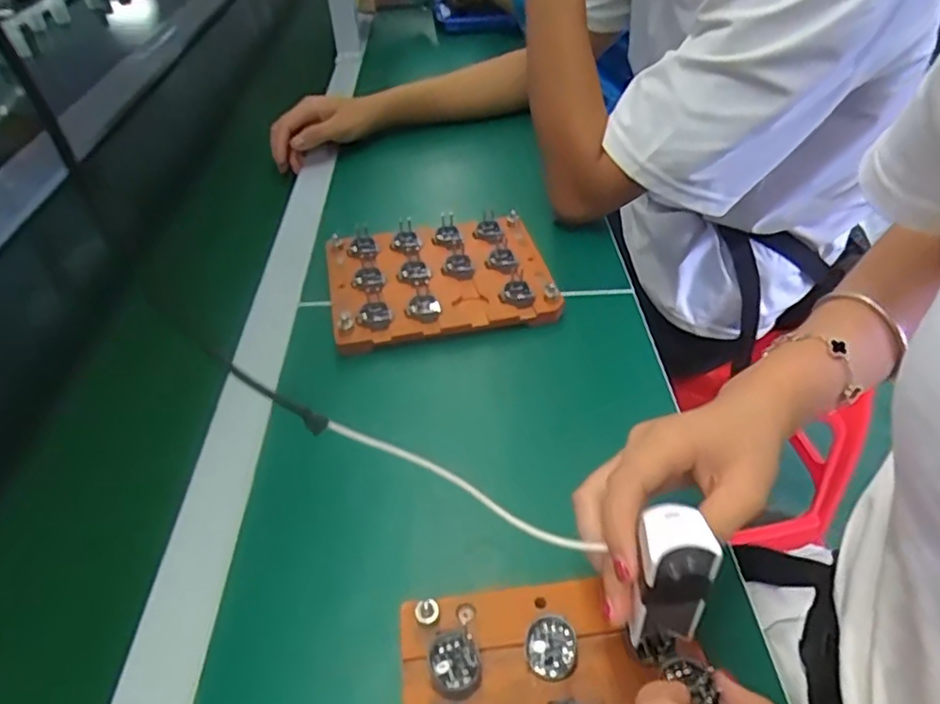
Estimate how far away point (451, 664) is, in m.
0.300
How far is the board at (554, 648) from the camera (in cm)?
30.9
